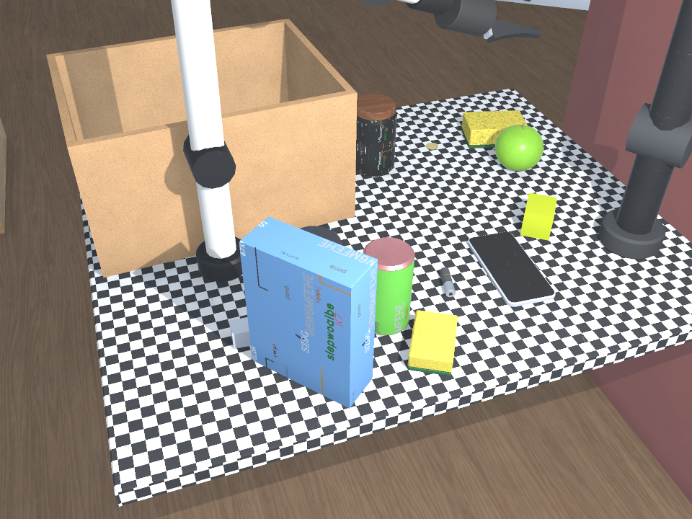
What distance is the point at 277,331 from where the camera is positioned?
2.818ft

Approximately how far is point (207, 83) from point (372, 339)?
365mm

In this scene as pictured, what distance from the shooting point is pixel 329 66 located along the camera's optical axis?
1.095 m

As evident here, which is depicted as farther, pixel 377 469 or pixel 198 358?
pixel 377 469

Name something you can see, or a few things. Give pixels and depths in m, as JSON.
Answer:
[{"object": "phone", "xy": [511, 269], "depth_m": 1.059}, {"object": "jar", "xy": [375, 135], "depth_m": 1.201}]

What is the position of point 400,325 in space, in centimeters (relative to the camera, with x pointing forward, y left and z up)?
(95.5, -7.2, -8.8)

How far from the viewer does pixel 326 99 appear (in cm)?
101.5

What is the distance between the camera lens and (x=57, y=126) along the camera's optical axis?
8.836 feet

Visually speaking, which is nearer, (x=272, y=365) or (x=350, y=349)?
(x=350, y=349)

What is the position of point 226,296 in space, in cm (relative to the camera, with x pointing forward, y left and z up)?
(102.1, 17.0, -5.3)

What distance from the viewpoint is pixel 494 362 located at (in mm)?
929

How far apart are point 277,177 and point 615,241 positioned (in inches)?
20.39

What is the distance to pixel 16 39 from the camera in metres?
3.307

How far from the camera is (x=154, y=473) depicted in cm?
79.9

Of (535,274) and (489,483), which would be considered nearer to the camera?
(535,274)

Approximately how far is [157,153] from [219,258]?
17.2cm

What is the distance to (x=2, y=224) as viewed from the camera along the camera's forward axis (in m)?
2.184

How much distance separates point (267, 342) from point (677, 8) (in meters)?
0.943
